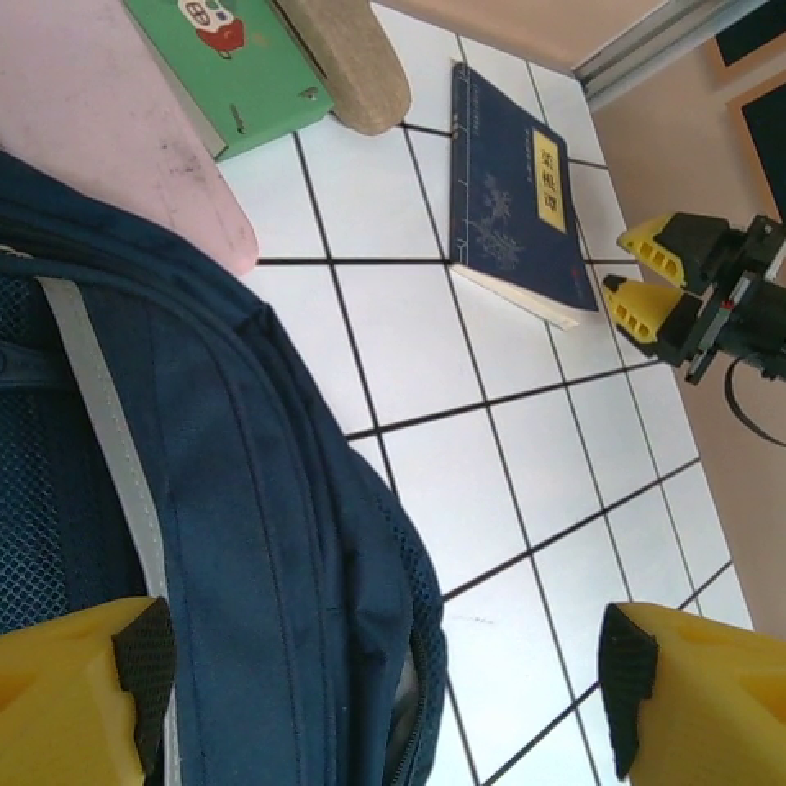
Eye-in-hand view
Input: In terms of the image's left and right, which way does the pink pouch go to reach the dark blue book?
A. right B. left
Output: A. right
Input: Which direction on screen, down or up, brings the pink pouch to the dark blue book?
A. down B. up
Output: A. down
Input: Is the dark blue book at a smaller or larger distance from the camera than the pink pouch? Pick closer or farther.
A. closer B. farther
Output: B. farther
